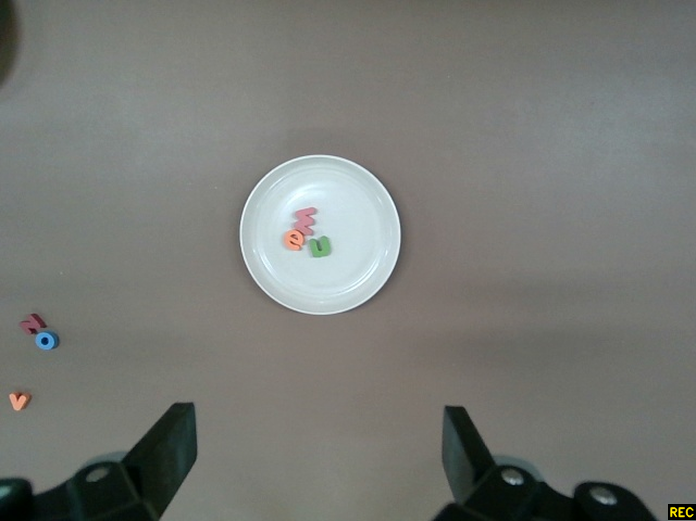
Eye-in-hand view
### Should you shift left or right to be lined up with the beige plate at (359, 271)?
Horizontally, the beige plate at (359, 271) is offset from the gripper to the right.

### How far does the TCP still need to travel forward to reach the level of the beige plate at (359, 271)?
For the fingertips to be even with the beige plate at (359, 271), the arm must advance 38.6 centimetres.

